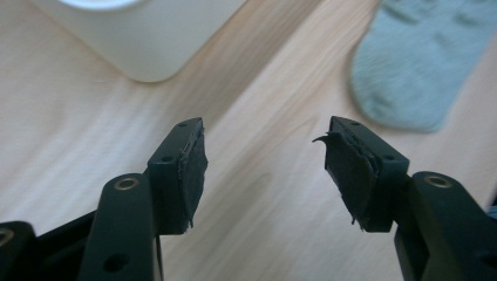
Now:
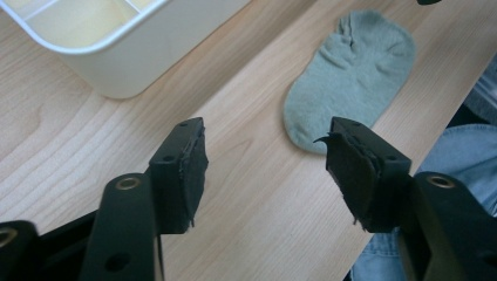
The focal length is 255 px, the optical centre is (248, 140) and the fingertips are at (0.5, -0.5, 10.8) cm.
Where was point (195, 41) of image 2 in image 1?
[235, 5]
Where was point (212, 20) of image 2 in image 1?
out of view
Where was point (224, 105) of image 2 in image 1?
[277, 81]
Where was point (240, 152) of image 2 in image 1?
[305, 134]
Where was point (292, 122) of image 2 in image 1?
[366, 92]
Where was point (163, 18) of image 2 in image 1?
out of view
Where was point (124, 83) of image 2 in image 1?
[156, 64]
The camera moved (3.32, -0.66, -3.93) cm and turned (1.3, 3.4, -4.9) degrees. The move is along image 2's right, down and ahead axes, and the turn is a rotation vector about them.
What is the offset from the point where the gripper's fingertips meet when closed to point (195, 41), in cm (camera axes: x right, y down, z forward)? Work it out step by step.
Match in image 1: (235, 5)
Lens distortion: small
With the camera's turn undone = (235, 5) rotated by (-1.3, -3.4, 4.9) degrees = (231, 11)
Shift in x = 231 - 195 = 36 px
Pixels from centre = 231 - 248 = -17 px
Depth = (focal length × move right - pixels from centre × move ahead) / shift = (255 × 3.32 - (-17) × (-3.93)) / 36 = (846.6 - 66.81) / 36 = 779.79 / 36 = 21.7 cm
Right of the camera = (x - centre x) × depth / focal length = (195 - 248) × 21.7 / 255 = -4.5 cm
Down from the camera = (y - centre y) × depth / focal length = (41 - 140) × 21.7 / 255 = -8.4 cm
From the fingertips = (right, down, depth) - fingertips = (-4.5, -8.4, 21.7) - (0.5, -0.5, 10.8) = (-5.0, -7.9, 10.9) cm
Between the fingers? no
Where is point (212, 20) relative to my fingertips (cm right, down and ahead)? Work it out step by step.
Match in image 1: out of view, so can't triangulate
Depth ≈ 20.7 cm
Right of the camera = (x - centre x) × depth / focal length = (212 - 248) × 20.7 / 255 = -2.9 cm
Down from the camera = (y - centre y) × depth / focal length = (20 - 140) × 20.7 / 255 = -9.7 cm
From the fingertips = (right, down, depth) - fingertips = (-2.9, -9.7, 20.7) - (0.5, -0.5, 10.8) = (-3.4, -9.2, 9.9) cm
Between the fingers? no
